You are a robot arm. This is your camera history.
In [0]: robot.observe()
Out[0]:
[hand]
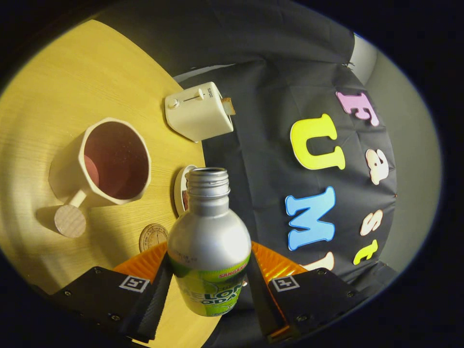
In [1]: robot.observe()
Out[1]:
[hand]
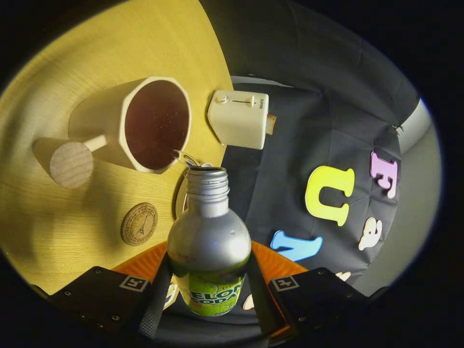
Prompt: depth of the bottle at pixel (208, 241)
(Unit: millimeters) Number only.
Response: 89

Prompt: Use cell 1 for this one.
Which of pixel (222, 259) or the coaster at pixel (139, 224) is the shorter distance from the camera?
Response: pixel (222, 259)

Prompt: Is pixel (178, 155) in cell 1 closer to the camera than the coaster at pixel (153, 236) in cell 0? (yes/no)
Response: yes

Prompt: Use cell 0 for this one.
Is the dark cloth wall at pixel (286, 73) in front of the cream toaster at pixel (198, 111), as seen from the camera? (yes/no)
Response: no

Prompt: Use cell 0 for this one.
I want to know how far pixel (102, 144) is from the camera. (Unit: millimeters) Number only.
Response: 125

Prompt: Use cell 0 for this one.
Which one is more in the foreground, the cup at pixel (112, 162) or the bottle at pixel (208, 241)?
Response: bottle

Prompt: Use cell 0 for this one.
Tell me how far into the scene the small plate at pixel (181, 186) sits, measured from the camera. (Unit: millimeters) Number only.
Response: 363

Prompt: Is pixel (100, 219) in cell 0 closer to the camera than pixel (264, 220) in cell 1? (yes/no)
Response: yes

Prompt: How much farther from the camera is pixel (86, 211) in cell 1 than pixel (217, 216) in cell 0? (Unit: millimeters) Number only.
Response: 29

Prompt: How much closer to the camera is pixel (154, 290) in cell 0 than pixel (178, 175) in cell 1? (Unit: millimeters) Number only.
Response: 276

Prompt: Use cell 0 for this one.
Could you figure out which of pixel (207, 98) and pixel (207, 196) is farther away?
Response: pixel (207, 98)

